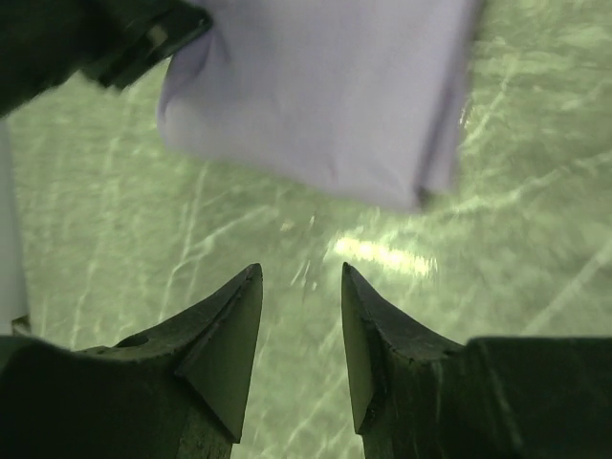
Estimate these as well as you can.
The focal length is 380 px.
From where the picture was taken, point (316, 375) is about 33.5 centimetres away.
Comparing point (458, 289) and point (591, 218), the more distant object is point (458, 289).
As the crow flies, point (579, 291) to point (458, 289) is 7.0 centimetres.
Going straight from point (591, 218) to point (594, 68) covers 8.3 centimetres.
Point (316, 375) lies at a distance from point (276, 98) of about 23.8 centimetres.
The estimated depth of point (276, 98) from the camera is 28.9 centimetres.
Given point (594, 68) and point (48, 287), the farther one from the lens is point (48, 287).
